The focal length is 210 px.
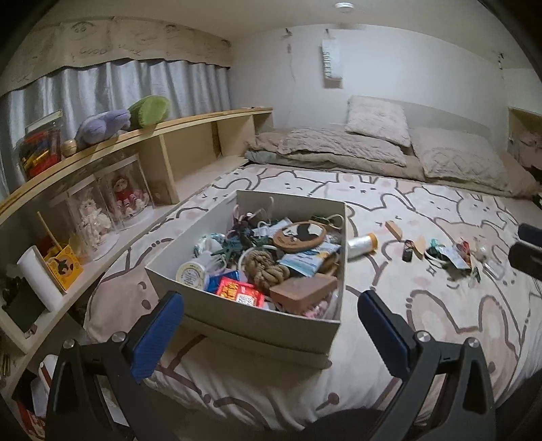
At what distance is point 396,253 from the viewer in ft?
1.402

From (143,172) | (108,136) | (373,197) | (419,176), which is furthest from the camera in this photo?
(419,176)

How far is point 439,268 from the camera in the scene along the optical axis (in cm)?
35.1

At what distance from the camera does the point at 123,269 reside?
0.408 m

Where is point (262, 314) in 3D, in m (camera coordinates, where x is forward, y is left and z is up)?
(0.205, 0.007, -0.085)

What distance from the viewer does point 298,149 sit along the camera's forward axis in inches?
38.43

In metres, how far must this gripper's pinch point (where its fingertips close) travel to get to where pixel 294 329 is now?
0.102

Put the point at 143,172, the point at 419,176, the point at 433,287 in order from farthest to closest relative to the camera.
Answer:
the point at 419,176, the point at 143,172, the point at 433,287

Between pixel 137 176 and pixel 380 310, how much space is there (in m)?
0.734

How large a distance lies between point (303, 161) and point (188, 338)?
3.096 ft

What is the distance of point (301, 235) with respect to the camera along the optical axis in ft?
1.193

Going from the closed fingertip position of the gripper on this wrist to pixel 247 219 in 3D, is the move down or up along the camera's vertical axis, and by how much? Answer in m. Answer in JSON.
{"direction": "up", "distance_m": 0.064}

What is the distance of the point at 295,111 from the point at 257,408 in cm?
153.4

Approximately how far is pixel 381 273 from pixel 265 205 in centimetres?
30.3

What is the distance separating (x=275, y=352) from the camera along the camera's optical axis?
239 millimetres

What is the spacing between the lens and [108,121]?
12.94 inches

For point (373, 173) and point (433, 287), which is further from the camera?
point (373, 173)

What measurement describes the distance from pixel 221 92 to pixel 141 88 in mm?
685

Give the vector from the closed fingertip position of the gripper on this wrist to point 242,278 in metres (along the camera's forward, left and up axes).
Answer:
(0.175, 0.040, -0.033)

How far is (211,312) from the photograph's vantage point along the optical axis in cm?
23.9

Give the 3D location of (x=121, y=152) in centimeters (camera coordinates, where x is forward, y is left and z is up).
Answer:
(47.9, 44.5, 24.3)

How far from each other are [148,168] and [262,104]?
3.522 ft

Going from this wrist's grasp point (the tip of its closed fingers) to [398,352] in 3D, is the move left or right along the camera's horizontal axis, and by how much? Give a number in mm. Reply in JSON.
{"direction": "right", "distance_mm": 53}

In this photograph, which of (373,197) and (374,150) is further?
(374,150)

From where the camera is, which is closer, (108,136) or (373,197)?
(108,136)

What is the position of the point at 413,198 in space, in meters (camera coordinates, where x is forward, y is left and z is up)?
(0.646, -0.553, 0.131)

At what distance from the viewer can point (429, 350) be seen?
0.053 metres
